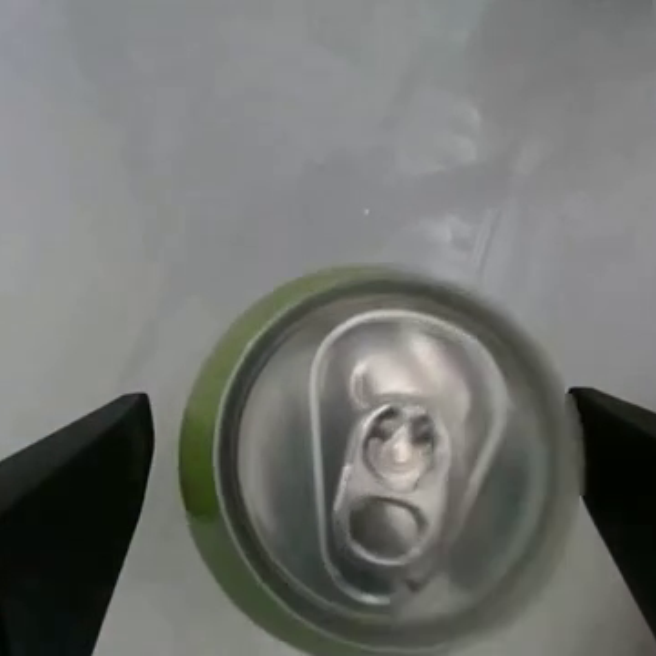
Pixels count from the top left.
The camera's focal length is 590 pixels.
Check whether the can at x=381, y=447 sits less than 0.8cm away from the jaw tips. No.
